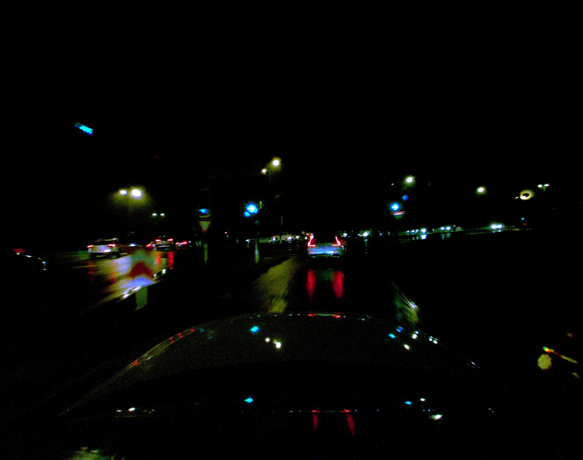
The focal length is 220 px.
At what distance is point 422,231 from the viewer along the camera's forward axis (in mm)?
45349

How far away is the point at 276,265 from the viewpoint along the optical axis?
9.84 m

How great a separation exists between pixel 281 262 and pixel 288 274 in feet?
9.95

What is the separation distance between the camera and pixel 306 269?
867 cm

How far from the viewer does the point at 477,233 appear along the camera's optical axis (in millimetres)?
22134

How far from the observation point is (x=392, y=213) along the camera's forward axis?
1218cm

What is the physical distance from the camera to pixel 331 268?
8.75 m

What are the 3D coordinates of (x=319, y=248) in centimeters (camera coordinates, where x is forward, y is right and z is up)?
(1017, 109, -90)

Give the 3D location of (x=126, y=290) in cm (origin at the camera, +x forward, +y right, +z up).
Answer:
(624, -485, -174)

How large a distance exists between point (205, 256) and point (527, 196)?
28.9 metres

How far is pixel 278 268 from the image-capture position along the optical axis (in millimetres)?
9127

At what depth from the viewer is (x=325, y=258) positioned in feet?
33.2

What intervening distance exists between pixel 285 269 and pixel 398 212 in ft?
24.2

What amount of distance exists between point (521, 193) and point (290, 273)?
2585 cm

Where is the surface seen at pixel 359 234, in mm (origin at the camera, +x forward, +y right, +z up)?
(36728, 10681, -972)

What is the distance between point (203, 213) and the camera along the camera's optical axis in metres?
31.4

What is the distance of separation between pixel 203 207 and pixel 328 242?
2603 cm
